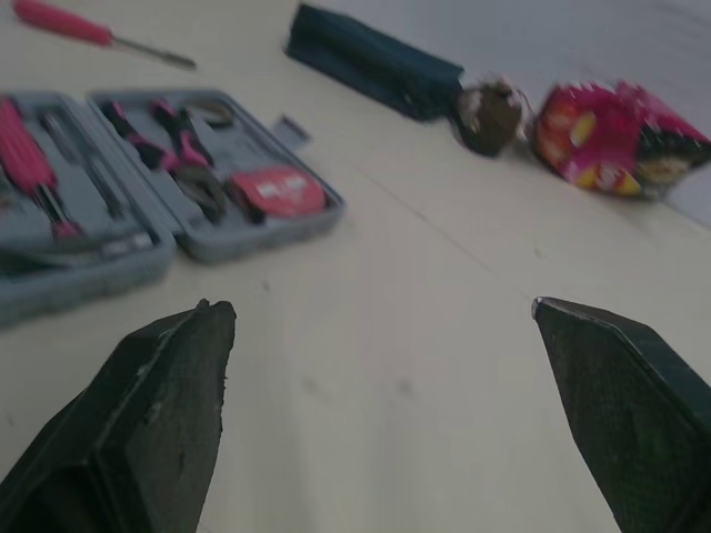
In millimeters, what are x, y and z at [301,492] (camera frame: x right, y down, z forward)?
(-25, 97, 182)

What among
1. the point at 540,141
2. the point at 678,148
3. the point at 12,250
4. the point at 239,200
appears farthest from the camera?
the point at 540,141

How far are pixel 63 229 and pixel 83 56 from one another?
286 millimetres

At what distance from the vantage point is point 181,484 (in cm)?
6.7

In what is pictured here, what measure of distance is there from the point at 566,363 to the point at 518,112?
495 millimetres

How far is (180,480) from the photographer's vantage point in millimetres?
66

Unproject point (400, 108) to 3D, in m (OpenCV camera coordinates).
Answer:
(0.053, -0.201, 0.567)

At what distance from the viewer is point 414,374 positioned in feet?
0.812

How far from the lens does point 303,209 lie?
0.990ft

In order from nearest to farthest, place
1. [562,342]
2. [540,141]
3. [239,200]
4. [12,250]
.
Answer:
[562,342]
[12,250]
[239,200]
[540,141]

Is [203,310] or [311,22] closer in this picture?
[203,310]

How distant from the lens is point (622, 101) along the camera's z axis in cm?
48.4

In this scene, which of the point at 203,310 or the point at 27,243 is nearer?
the point at 203,310

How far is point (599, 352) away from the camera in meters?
0.074

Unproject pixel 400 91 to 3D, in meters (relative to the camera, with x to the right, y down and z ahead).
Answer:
(0.053, -0.222, 0.565)

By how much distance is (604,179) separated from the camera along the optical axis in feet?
1.743

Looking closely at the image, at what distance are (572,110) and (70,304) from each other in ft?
1.725

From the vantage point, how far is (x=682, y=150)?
462 mm

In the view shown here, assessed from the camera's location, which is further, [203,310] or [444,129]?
[444,129]

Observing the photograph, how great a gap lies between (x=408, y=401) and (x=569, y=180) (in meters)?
0.436

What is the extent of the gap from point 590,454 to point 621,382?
0.061 ft

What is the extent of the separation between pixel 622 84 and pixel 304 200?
424 millimetres

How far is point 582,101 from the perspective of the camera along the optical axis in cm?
49.7
